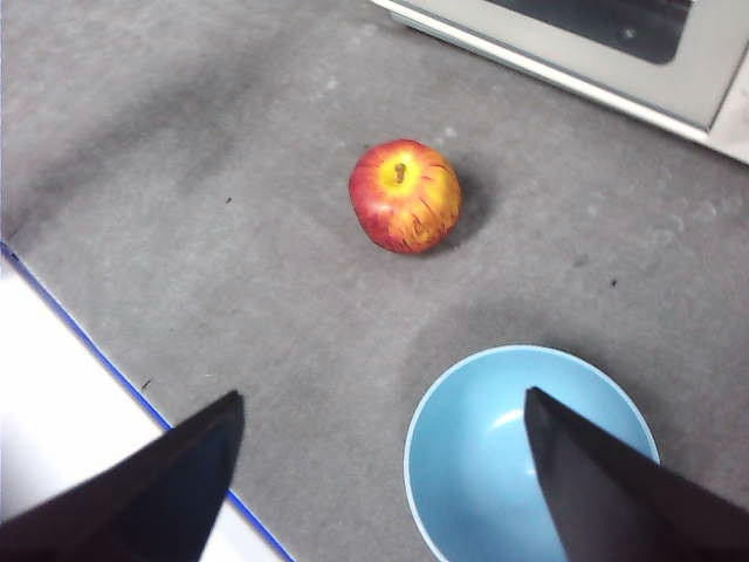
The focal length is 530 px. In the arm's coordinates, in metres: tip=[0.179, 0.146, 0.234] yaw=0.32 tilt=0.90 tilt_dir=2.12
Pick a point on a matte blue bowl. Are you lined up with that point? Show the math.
Matte blue bowl: pixel (476, 504)
Going straight down, the gripper lands at: (479, 498)
Gap right in the picture ≈ -0.002 m
Gap up in the picture ≈ -0.003 m
Picture right, in the arm's axes = (cos(yaw), sin(yaw)) = (cos(0.32), sin(0.32)) = (0.949, 0.315)
Picture up, in the arm's axes = (-sin(yaw), cos(yaw)) = (-0.315, 0.949)
Move = gap right × picture right + gap up × picture up = -0.002 × (0.949, 0.315) + (-0.003) × (-0.315, 0.949) = (-0.001, -0.003) m
Target = tip + move = (0.179, 0.146) + (-0.001, -0.003) = (0.178, 0.143) m
Length of the move = √((-0.001)² + (-0.003)²) = 0.003 m
Lined up (within 0.02 m)? 0.003 < 0.02, so yes
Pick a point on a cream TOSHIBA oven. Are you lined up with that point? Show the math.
Cream TOSHIBA oven: pixel (664, 61)
Going straight down, the gripper lands at: (479, 498)
Gap right in the picture ≈ 0.131 m
Gap up in the picture ≈ 0.229 m
Picture right, in the arm's axes = (cos(yaw), sin(yaw)) = (cos(0.32), sin(0.32)) = (0.949, 0.315)
Picture up, in the arm's axes = (-sin(yaw), cos(yaw)) = (-0.315, 0.949)
Move = gap right × picture right + gap up × picture up = 0.131 × (0.949, 0.315) + 0.229 × (-0.315, 0.949) = (0.052, 0.259) m
Target = tip + move = (0.179, 0.146) + (0.052, 0.259) = (0.231, 0.405) m
Length of the move = √(0.052² + 0.259²) = 0.264 m
Lined up (within 0.02 m)? 0.264 ≥ 0.02, so no
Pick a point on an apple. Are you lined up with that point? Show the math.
Apple: pixel (404, 187)
Going straight down, the gripper lands at: (479, 498)
Gap right in the picture ≈ -0.028 m
Gap up in the picture ≈ 0.177 m
Picture right, in the arm's axes = (cos(yaw), sin(yaw)) = (cos(0.32), sin(0.32)) = (0.949, 0.315)
Picture up, in the arm's axes = (-sin(yaw), cos(yaw)) = (-0.315, 0.949)
Move = gap right × picture right + gap up × picture up = -0.028 × (0.949, 0.315) + 0.177 × (-0.315, 0.949) = (-0.082, 0.159) m
Target = tip + move = (0.179, 0.146) + (-0.082, 0.159) = (0.097, 0.305) m
Length of the move = √((-0.082)² + 0.159²) = 0.179 m
Lined up (within 0.02 m)? 0.179 ≥ 0.02, so no
